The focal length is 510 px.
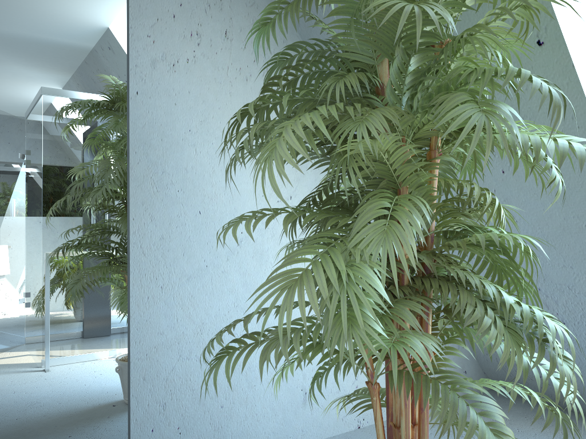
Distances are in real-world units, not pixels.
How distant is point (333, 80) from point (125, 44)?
1.17 m

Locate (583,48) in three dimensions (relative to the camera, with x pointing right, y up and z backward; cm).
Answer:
(96, 57, -168)

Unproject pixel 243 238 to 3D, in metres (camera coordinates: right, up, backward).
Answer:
(-0.22, -0.08, -2.21)

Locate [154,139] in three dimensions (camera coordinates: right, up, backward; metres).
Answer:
(-0.55, 0.32, -2.01)

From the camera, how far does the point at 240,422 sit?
7.16ft

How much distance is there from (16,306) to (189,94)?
3.38 ft

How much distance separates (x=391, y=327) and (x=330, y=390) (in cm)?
157

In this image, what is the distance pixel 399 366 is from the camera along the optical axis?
1203 mm

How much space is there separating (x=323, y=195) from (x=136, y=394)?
1.08 meters

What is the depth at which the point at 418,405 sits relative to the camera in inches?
49.0

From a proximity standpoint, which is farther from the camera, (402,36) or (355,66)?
(355,66)

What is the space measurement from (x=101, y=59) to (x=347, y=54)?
109cm

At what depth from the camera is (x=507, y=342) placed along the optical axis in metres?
1.03

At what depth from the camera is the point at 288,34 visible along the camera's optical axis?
2378 millimetres

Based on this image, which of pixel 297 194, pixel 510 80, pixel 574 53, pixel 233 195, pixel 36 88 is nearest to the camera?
pixel 510 80

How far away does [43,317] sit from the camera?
1.78 metres

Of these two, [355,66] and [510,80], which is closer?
[510,80]

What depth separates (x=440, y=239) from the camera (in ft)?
4.15

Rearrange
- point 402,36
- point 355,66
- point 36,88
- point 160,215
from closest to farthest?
point 402,36, point 355,66, point 36,88, point 160,215

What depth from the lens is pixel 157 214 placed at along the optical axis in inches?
78.9

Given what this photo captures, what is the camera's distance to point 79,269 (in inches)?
72.9

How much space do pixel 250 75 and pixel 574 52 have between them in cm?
126

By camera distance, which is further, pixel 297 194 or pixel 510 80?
pixel 297 194
